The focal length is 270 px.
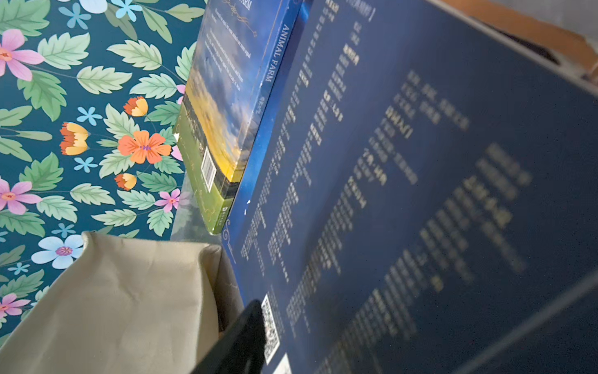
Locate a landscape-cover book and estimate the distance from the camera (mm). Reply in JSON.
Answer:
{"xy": [231, 68], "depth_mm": 197}

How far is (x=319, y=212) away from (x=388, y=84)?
0.193ft

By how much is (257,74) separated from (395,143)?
0.109m

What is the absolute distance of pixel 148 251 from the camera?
14.33 inches

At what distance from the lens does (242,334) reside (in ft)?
0.282

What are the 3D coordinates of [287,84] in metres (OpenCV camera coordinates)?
(-0.006, -0.053, 0.150)

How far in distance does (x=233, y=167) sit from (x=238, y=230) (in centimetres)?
4.0

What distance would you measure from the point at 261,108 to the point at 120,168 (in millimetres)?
516

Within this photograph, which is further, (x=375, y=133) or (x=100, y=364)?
(x=100, y=364)

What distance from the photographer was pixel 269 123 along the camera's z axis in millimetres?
167

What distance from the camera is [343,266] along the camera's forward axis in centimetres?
10.9

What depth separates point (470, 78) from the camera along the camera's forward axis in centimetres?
6.7

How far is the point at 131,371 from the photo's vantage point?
27.1 centimetres

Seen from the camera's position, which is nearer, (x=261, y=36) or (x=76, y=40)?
(x=261, y=36)

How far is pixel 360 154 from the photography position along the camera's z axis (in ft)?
0.335

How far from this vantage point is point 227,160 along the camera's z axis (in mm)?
199

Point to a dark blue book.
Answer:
(448, 172)

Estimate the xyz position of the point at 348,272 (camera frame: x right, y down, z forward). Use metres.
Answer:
(0.020, 0.030, 0.108)

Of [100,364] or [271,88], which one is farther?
[100,364]
